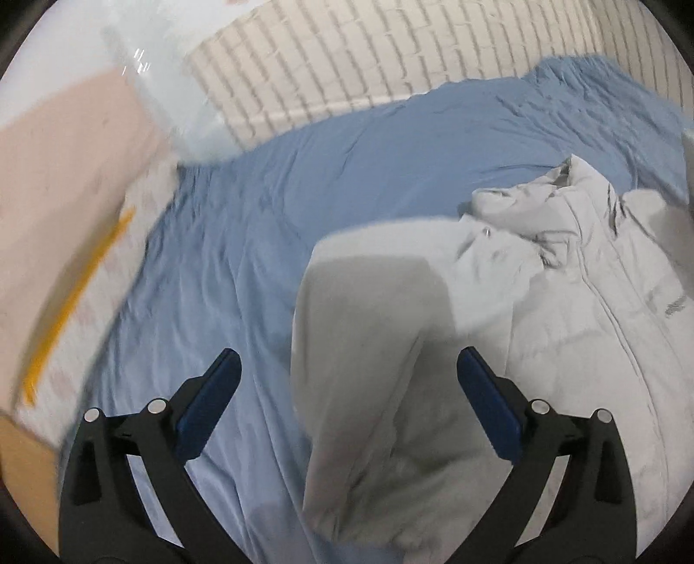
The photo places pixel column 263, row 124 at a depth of 946 millimeters.
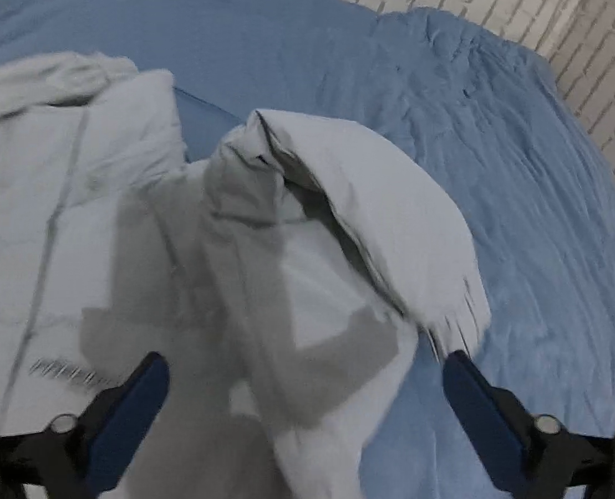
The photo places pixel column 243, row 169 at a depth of 183 millimeters.
